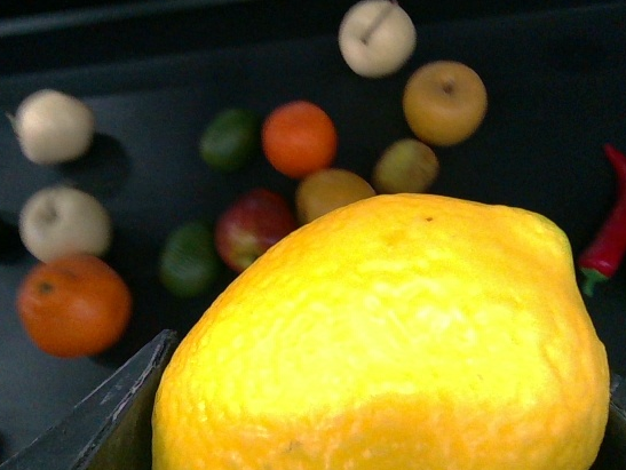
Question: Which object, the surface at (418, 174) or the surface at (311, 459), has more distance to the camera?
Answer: the surface at (418, 174)

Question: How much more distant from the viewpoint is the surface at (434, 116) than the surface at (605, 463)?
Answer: 373 mm

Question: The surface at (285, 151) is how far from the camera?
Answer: 446 mm

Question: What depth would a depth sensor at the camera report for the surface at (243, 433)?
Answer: 62 mm

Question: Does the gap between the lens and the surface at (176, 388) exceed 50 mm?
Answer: yes

